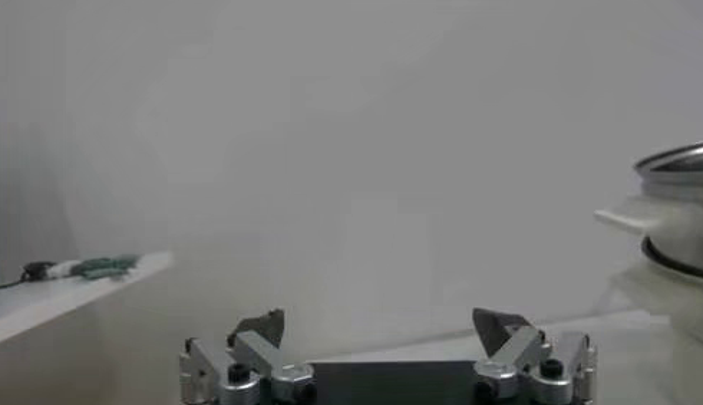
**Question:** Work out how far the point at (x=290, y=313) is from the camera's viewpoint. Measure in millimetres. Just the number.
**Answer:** 714

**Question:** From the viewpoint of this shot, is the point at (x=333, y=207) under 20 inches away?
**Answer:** no

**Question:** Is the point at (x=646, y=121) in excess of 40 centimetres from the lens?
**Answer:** yes

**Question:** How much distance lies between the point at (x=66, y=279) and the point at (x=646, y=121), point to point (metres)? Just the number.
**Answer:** 0.742

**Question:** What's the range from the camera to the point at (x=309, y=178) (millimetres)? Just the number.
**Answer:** 688

